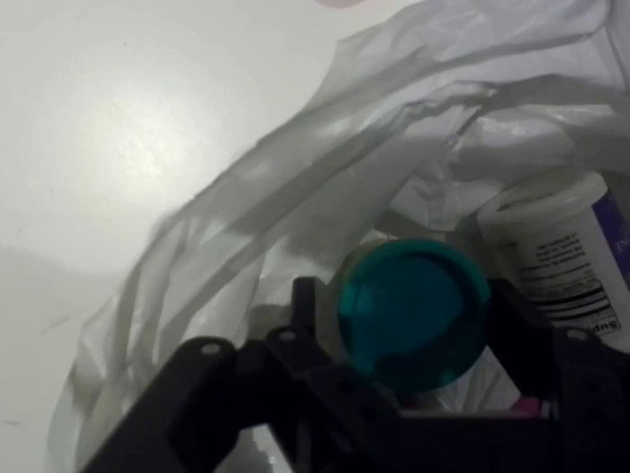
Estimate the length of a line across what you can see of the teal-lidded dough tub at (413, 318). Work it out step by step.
Physical size ≈ 5.0 cm
Edges: (402, 394), (413, 238)
Size in the image = √((413 - 402)² + (394 - 238)²) = 156 px
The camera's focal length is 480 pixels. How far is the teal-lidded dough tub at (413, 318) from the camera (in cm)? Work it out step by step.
Distance = focal length × physical size / size in the image = 480 × 5.0 / 156 = 15.4 cm
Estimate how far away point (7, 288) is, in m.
0.203
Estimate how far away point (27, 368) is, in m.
0.208
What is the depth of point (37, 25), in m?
0.190
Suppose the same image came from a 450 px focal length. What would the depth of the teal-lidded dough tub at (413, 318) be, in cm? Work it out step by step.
Distance = focal length × physical size / size in the image = 450 × 5.0 / 156 = 14.4 cm
